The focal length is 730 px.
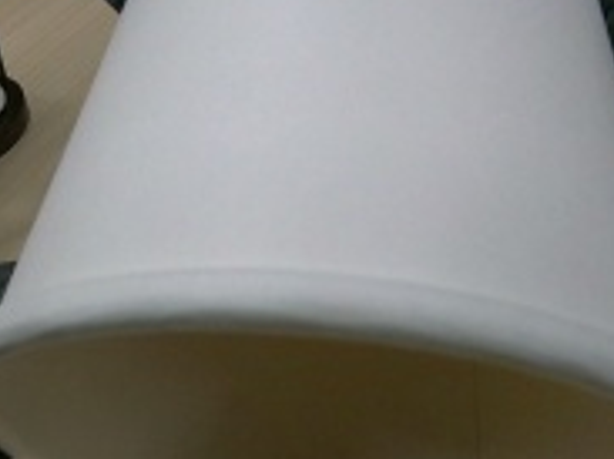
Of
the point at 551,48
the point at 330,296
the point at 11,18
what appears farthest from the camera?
the point at 11,18

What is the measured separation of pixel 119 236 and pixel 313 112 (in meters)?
0.018

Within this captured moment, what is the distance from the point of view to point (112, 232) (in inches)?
2.16

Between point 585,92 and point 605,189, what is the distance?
0.011m

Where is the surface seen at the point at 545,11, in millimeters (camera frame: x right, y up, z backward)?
(23, 21, -73)

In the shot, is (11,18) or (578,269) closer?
(578,269)

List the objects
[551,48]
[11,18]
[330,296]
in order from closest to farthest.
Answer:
[330,296] → [551,48] → [11,18]

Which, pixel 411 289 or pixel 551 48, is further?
pixel 551 48

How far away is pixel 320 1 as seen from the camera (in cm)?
6.6

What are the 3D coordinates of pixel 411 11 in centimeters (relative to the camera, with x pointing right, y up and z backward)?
(0.9, 1.9, -6.6)

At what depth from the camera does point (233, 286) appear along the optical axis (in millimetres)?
48

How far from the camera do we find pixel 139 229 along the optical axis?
5.4 cm

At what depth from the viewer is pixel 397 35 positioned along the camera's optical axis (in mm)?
64

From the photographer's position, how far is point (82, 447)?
3.16 inches

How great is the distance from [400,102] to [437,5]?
0.013 meters

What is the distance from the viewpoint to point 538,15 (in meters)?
0.072

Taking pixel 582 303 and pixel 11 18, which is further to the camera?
pixel 11 18

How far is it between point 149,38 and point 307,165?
27 millimetres

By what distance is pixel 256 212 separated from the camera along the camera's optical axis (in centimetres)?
5.2

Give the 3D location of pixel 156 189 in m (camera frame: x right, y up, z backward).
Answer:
(-0.012, 0.003, -0.056)

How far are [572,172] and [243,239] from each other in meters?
0.029

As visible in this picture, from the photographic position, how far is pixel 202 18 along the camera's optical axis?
0.225 feet

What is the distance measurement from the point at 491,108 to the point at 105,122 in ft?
0.112
